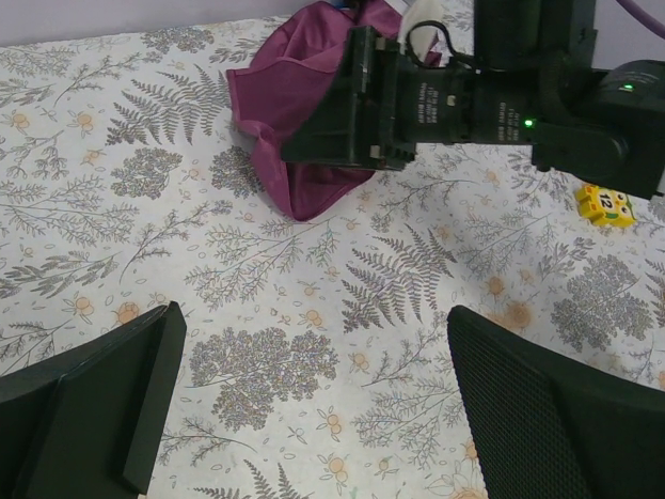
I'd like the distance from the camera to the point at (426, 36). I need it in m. 0.370 m
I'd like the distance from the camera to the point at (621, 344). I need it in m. 0.522 m
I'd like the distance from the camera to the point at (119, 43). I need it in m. 0.502 m
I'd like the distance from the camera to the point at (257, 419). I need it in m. 0.385 m
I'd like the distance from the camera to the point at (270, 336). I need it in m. 0.417 m
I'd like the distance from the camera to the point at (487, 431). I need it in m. 0.114 m
